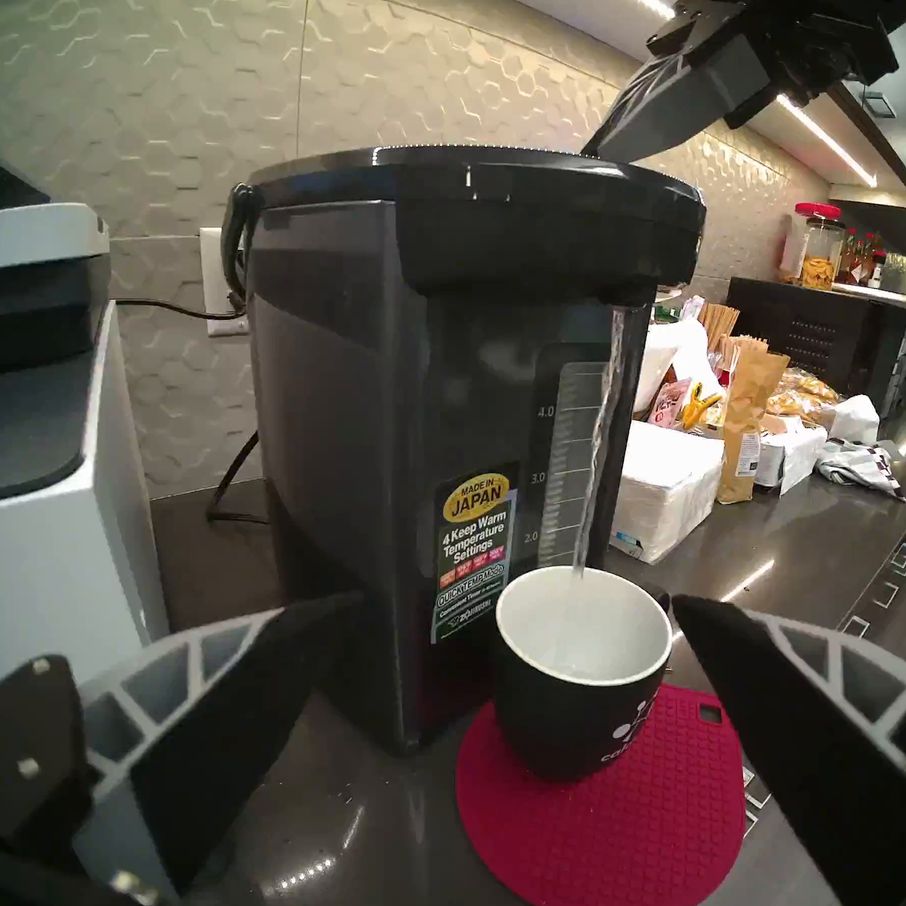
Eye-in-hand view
The length of the cup located at (574,703) is about 119 millimetres.
The breadth of the cup located at (574,703) is about 84 millimetres.
The z-distance from the camera to the cup located at (574,703) is 227 millimetres.
